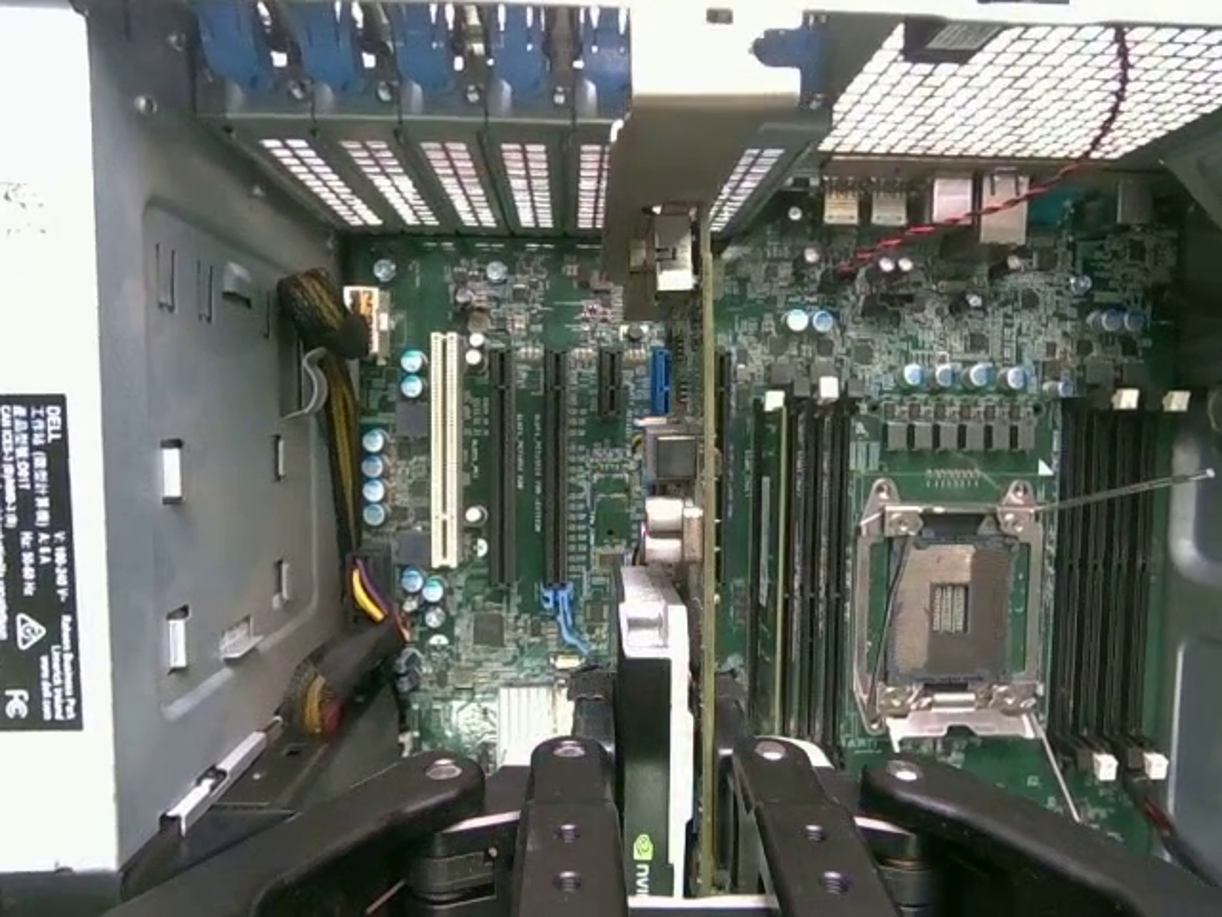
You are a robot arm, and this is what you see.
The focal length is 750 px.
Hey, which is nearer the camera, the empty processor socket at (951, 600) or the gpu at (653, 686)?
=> The gpu
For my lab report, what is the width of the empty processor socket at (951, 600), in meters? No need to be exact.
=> Approx. 0.08 m
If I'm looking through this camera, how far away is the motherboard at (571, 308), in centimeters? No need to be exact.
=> Approx. 29 cm
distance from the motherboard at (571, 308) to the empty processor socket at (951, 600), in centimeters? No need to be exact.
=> Approx. 19 cm
